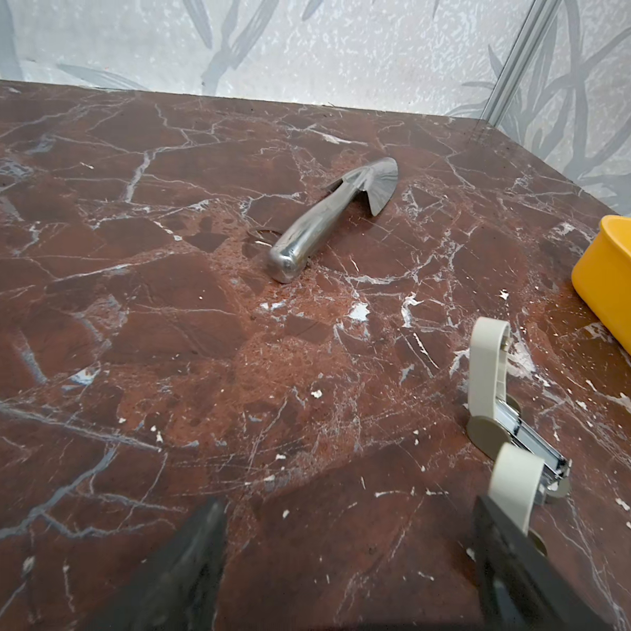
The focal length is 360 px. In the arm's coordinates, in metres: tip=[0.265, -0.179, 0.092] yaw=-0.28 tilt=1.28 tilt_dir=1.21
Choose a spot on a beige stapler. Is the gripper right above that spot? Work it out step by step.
Beige stapler: pixel (490, 382)
Where the gripper would land: (293, 590)
Error right in the image: about 0.093 m
Error up in the image: about 0.084 m
Image right, in the arm's axes = (cos(yaw), sin(yaw)) = (cos(-0.28), sin(-0.28)) = (0.961, -0.276)
Image up, in the arm's axes = (-sin(yaw), cos(yaw)) = (0.276, 0.961)
Move = error right * image right + error up * image up = 0.093 * (0.961, -0.276) + 0.084 * (0.276, 0.961) = (0.113, 0.055) m
Goal = tip + move = (0.265, -0.179) + (0.113, 0.055) = (0.378, -0.124) m
Length of the move = sqrt(0.113^2 + 0.055^2) = 0.126 m
Lined up (within 0.02 m)? 0.126 >= 0.02, so no
